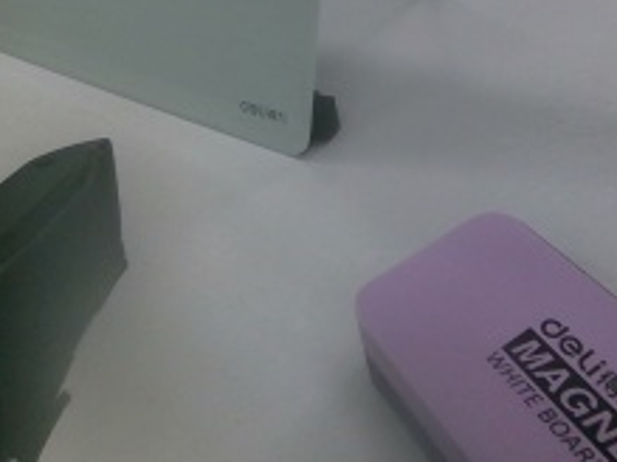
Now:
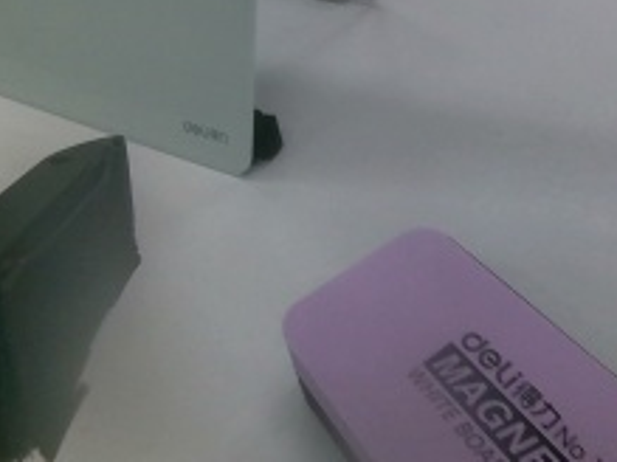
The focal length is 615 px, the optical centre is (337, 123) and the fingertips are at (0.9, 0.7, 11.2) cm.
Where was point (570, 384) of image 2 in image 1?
out of view
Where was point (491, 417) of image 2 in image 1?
[575, 404]
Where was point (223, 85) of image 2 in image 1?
[285, 66]
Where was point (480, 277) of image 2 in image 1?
[556, 263]
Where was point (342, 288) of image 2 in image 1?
[414, 269]
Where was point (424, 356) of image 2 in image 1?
[502, 340]
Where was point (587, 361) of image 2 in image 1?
out of view
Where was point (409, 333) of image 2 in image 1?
[485, 317]
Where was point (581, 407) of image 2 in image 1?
out of view
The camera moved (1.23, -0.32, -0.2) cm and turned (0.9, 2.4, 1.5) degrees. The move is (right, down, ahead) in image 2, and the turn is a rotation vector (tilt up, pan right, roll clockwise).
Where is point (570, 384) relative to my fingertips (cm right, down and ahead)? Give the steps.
Same point in image 1: out of view, so can't triangulate
Estimated depth ≈ 12.8 cm
Right of the camera = (x - centre x) · depth / focal length = (570 - 337) · 12.8 / 615 = 4.8 cm
Down from the camera = (y - centre y) · depth / focal length = (384 - 123) · 12.8 / 615 = 5.4 cm
From the fingertips = (right, down, depth) - fingertips = (4.8, 5.4, 12.8) - (0.9, 0.7, 11.2) = (3.9, 4.7, 1.6) cm
Between the fingers? no
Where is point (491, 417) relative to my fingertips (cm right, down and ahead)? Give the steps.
Same point in image 1: (575, 404)
Lens distortion: small
Without the rotation = (575, 404) rotated by (-0.9, -2.4, -1.5) degrees = (555, 405)
Shift in x = 555 - 491 = 64 px
Pixels from centre = 555 - 337 = 218 px
Depth = (focal length · move right - pixels from centre · move ahead) / shift = (615 · 1.23 - 218 · (-0.2)) / 64 = (756.45 - (-43.6)) / 64 = 800.05 / 64 = 12.5 cm
Right of the camera = (x - centre x) · depth / focal length = (491 - 337) · 12.5 / 615 = 3.1 cm
Down from the camera = (y - centre y) · depth / focal length = (417 - 123) · 12.5 / 615 = 6.0 cm
From the fingertips = (right, down, depth) - fingertips = (3.1, 6.0, 12.5) - (0.9, 0.7, 11.2) = (2.2, 5.3, 1.3) cm
Between the fingers? no
